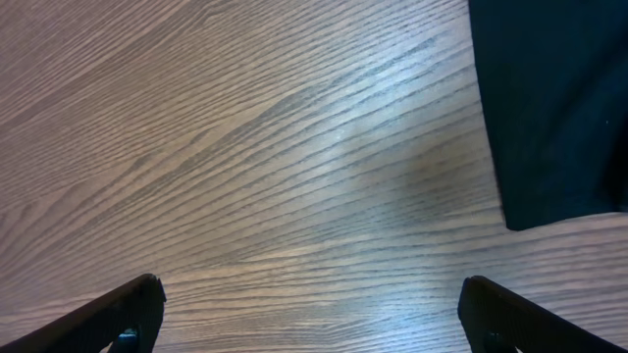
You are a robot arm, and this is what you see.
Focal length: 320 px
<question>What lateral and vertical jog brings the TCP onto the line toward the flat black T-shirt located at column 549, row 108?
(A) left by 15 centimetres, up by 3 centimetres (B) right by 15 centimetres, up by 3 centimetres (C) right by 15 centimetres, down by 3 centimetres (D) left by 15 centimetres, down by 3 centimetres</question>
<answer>(B)</answer>
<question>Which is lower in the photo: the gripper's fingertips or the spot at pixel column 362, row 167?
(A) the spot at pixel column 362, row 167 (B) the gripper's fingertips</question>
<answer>(B)</answer>
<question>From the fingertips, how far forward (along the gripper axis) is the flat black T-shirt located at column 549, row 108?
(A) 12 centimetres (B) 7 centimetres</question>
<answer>(A)</answer>
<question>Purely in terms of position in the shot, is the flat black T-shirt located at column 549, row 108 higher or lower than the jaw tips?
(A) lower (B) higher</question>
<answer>(B)</answer>
